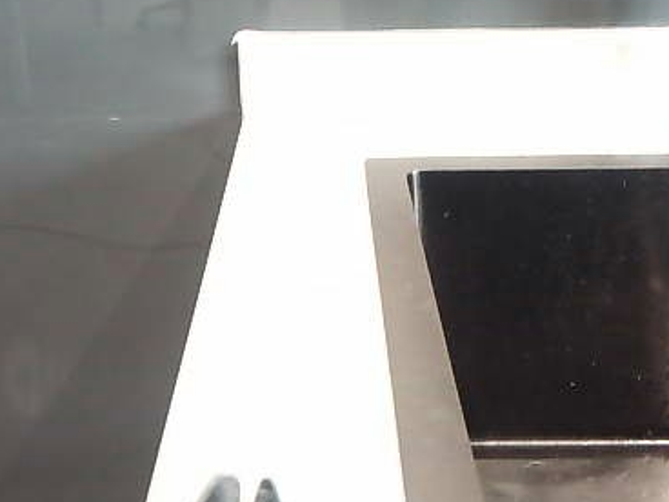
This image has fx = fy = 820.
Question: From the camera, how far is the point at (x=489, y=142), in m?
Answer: 0.557m

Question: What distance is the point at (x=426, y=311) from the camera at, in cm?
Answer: 36.3cm

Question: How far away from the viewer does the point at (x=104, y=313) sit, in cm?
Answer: 71.8cm

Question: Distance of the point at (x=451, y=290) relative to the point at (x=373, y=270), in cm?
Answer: 14.6cm

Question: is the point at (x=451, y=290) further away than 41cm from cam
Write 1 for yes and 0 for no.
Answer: 1

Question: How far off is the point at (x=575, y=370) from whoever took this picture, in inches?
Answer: 22.3in

